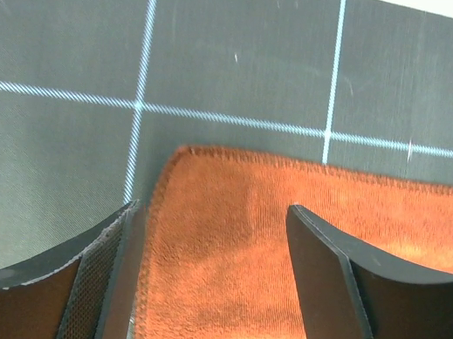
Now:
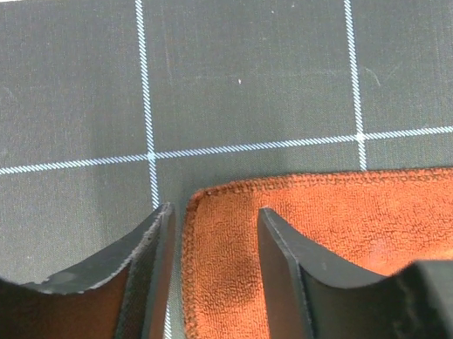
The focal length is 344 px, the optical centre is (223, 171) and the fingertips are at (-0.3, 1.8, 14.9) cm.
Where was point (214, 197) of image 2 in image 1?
[194, 156]
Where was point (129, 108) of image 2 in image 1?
[126, 54]
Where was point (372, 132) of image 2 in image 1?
[337, 132]
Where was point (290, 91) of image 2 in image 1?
[277, 78]
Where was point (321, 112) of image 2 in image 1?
[300, 104]
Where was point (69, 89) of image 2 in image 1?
[69, 18]
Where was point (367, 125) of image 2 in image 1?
[335, 125]
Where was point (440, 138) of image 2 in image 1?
[389, 151]
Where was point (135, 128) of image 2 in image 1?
[128, 74]
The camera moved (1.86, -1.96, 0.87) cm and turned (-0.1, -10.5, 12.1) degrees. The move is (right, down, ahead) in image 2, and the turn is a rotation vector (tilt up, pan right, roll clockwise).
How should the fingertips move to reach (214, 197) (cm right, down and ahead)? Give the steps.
In image 1: (194, 156)
Lens distortion: small
Corrected for the turn = (194, 156) rotated by (0.1, 10.5, -12.1) degrees = (254, 155)
Parallax in y = 155 − 197 = -42 px
Pixels from centre = 155 − 171 = -16 px
Depth = (focal length × move down − pixels from centre × move ahead) / parallax = (344 × (-1.96) − (-16) × 0.87) / (-42) = (-674.24 − (-13.92)) / (-42) = -660.32 / (-42) = 15.7 cm
Right of the camera = (x − centre x) × depth / focal length = (214 − 223) × 15.7 / 344 = -0.4 cm
Down from the camera = (y − centre y) × depth / focal length = (197 − 171) × 15.7 / 344 = 1.2 cm
From the fingertips = (right, down, depth) − fingertips = (-0.4, 1.2, 15.7) − (-0.3, 1.8, 14.9) = (-0.1, -0.6, 0.8) cm
Between the fingers? maybe
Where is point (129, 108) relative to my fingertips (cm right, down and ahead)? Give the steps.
In image 1: (126, 54)
Lens distortion: small
Corrected for the turn = (126, 54) rotated by (0.1, 10.5, -12.1) degrees = (170, 74)
Parallax in x = 170 − 129 = 41 px
Pixels from centre = 170 − 223 = -53 px
Depth = (focal length × move right − pixels from centre × move ahead) / parallax = (344 × 1.86 − (-53) × 0.87) / 41 = (639.84 − (-46.11)) / 41 = 685.95 / 41 = 16.7 cm
Right of the camera = (x − centre x) × depth / focal length = (129 − 223) × 16.7 / 344 = -4.6 cm
Down from the camera = (y − centre y) × depth / focal length = (108 − 171) × 16.7 / 344 = -3.1 cm
From the fingertips = (right, down, depth) − fingertips = (-4.6, -3.1, 16.7) − (-0.3, 1.8, 14.9) = (-4.3, -4.9, 1.8) cm
Between the fingers? no
